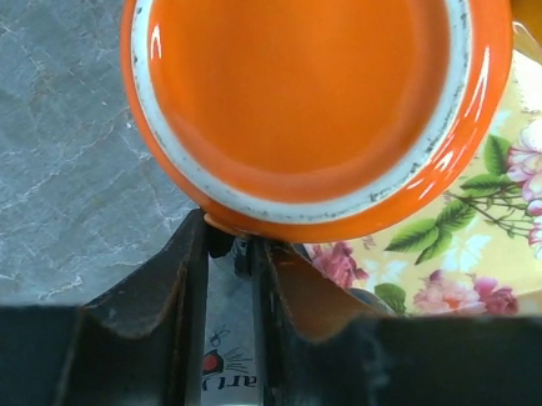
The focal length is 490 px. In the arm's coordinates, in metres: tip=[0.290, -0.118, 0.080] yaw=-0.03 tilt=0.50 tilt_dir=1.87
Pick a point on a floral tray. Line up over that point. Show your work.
Floral tray: pixel (525, 237)
Going straight down, the gripper lands at: (260, 137)
Error right in the picture ≈ 0.115 m
Error up in the picture ≈ -0.041 m
Picture right, in the arm's axes = (cos(yaw), sin(yaw)) = (cos(-0.03), sin(-0.03)) = (1.000, -0.030)
Picture up, in the arm's axes = (-sin(yaw), cos(yaw)) = (0.030, 1.000)
Move = error right × picture right + error up × picture up = 0.115 × (1.000, -0.030) + (-0.041) × (0.030, 1.000) = (0.114, -0.044) m
Target = tip + move = (0.290, -0.118) + (0.114, -0.044) = (0.404, -0.162) m
Distance to move = √(0.114² + (-0.044)²) = 0.122 m
Lined up before moving (within 0.02 m)? 0.122 ≥ 0.02, so no
